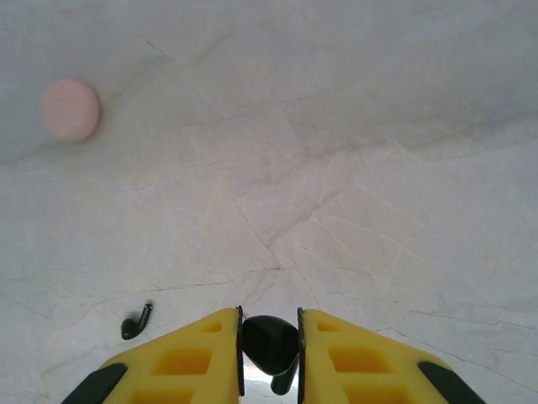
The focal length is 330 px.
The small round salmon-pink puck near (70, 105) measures two inches across.
